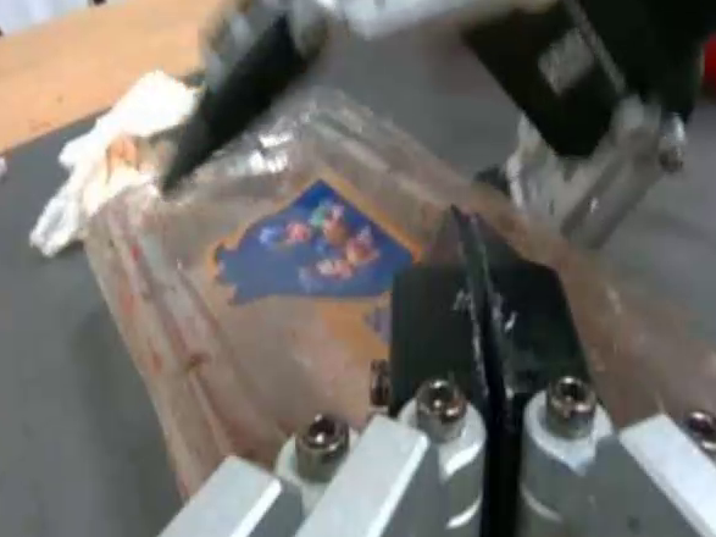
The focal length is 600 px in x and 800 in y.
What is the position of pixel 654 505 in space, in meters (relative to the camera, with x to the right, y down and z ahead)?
(0.038, 0.023, 0.073)

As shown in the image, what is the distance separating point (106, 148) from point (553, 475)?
0.239 meters

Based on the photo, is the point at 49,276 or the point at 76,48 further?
the point at 76,48

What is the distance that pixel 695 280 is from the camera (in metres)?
0.189

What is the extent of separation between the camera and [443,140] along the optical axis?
11.28 inches

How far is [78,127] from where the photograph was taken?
0.364 metres

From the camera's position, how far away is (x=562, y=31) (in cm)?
12.5

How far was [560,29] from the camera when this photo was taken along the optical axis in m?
0.125

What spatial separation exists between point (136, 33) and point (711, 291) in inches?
17.66

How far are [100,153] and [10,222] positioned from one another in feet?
0.195

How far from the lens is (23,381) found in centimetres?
21.1

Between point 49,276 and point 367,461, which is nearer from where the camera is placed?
point 367,461

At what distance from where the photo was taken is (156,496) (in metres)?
0.169

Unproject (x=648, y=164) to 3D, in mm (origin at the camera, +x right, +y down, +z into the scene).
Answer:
(70, -19, 136)

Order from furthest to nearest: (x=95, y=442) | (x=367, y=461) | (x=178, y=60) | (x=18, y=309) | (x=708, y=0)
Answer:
(x=178, y=60) → (x=18, y=309) → (x=95, y=442) → (x=708, y=0) → (x=367, y=461)

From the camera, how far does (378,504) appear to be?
2.94 inches

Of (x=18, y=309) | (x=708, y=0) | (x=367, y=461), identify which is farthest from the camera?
(x=18, y=309)

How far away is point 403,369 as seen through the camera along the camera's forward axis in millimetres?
102

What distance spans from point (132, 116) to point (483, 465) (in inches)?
9.35

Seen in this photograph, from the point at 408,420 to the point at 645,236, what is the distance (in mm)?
155

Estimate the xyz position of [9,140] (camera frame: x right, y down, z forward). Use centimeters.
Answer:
(-20.7, -5.7, 37.0)

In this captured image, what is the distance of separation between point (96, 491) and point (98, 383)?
0.038 metres

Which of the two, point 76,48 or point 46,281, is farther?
point 76,48
